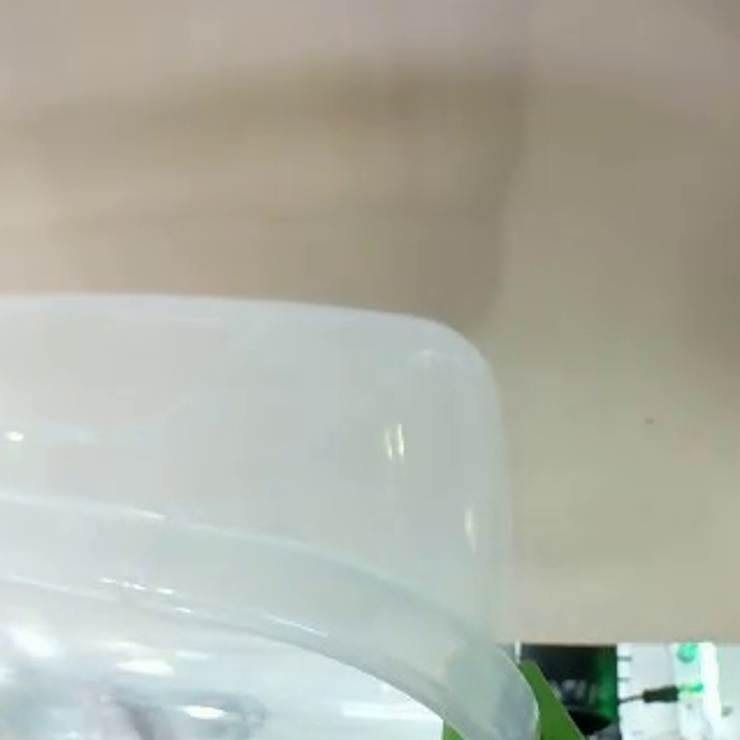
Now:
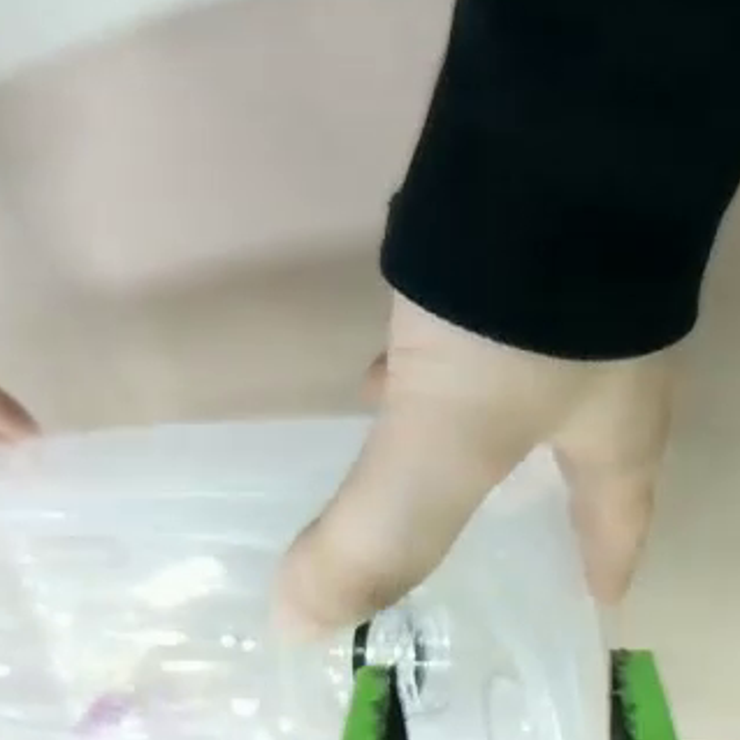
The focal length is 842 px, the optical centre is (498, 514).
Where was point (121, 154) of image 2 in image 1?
out of view
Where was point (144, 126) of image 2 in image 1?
out of view
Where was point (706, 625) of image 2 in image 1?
out of view
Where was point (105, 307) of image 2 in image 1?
out of view
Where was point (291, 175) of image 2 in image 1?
out of view
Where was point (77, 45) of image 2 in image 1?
out of view
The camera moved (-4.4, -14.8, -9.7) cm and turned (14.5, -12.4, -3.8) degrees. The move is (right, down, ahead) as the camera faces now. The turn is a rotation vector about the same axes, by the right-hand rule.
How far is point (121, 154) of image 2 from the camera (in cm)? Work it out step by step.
Same point in image 1: out of view, so can't triangulate
Depth by eye ~ 32.3 cm
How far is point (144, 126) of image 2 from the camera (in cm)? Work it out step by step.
Same point in image 1: out of view, so can't triangulate
Depth by eye ~ 31.4 cm
